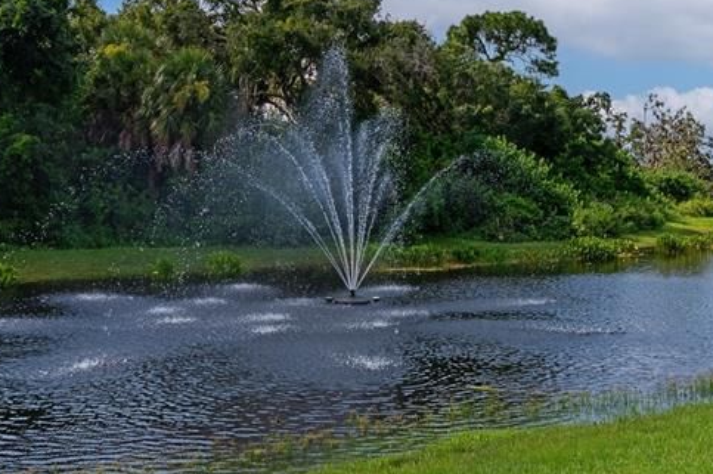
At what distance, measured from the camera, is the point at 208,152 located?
48.3m

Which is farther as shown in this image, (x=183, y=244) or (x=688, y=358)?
(x=183, y=244)

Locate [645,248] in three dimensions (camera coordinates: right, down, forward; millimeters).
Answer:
(15827, 600, 52192)

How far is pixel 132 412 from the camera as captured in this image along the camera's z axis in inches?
684

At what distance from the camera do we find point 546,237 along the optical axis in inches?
2070

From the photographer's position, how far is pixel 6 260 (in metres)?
38.2

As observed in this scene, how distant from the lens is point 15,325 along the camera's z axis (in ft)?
86.3

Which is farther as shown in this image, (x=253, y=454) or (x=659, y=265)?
(x=659, y=265)

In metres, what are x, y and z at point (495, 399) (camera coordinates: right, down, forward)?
(2.61, 3.03, 18.14)

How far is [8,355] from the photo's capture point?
2237 centimetres

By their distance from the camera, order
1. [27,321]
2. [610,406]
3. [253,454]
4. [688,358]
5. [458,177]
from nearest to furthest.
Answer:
1. [253,454]
2. [610,406]
3. [688,358]
4. [27,321]
5. [458,177]

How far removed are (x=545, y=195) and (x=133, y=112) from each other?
2493 centimetres

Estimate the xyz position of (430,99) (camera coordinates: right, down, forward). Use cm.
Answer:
(470, -877, 6000)

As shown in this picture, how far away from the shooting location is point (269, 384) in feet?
63.5

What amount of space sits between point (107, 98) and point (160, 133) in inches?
168

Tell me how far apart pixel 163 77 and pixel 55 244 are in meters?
10.3

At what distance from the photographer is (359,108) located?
2243 inches

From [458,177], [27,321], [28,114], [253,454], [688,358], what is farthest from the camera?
[458,177]

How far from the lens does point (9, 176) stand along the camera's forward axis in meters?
40.8

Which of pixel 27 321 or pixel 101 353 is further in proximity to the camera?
pixel 27 321

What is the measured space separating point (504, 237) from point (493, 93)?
49.4 ft

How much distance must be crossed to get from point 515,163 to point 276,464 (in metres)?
46.5

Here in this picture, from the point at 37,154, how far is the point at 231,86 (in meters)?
12.3
